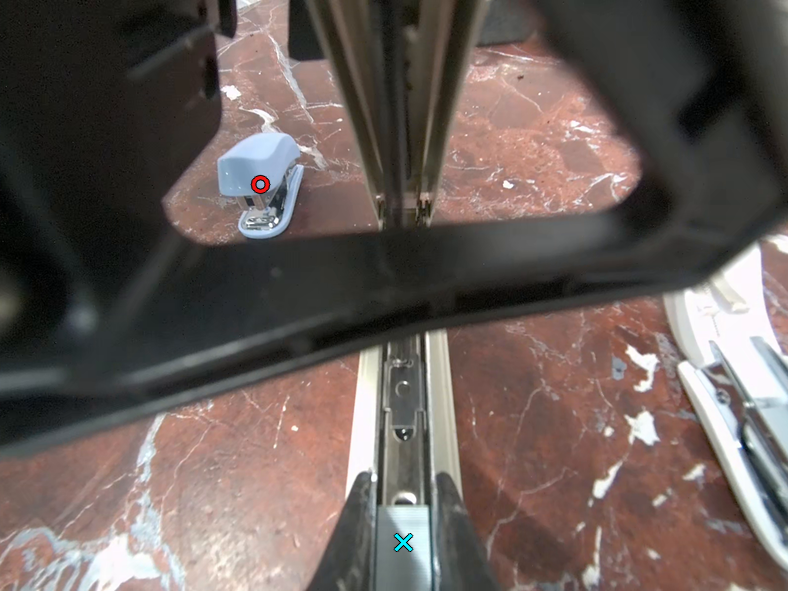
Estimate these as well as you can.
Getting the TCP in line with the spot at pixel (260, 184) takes 6.5cm to the left and 6.0cm up.
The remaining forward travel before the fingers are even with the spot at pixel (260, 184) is 10.8cm.
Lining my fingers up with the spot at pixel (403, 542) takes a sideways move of 0.2cm to the right.
